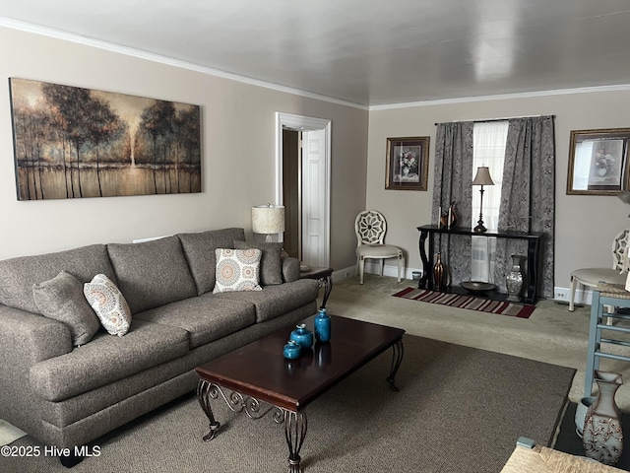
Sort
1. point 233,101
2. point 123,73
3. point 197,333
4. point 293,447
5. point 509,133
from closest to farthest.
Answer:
1. point 293,447
2. point 197,333
3. point 123,73
4. point 233,101
5. point 509,133

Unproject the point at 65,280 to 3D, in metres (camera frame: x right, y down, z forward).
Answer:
(-1.44, 0.25, 2.80)

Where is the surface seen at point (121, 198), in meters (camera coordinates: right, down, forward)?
(-1.51, -0.30, 3.77)

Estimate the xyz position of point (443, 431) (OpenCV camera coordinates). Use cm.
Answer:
(73, 111, 276)

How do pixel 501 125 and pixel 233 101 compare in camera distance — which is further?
pixel 501 125

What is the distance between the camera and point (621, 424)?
201cm

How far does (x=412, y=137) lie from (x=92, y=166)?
4207 mm

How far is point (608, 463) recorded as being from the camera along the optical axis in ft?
6.42

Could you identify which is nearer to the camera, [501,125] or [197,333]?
[197,333]

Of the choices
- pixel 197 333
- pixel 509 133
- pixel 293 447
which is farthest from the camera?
pixel 509 133

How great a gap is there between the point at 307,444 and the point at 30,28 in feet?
10.1

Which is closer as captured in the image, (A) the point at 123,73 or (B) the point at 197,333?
(B) the point at 197,333

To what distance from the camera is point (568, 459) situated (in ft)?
5.27

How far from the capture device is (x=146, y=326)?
3004mm

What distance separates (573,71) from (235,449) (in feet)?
13.9

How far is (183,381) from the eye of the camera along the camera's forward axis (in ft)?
9.77

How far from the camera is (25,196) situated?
316 centimetres

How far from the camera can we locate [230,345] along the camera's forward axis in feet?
11.0

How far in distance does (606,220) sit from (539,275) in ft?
3.03

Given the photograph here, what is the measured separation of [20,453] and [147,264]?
55.4 inches

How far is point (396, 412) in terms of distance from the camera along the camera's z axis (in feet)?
9.71

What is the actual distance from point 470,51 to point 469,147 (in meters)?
2.45

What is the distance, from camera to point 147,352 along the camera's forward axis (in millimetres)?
2707
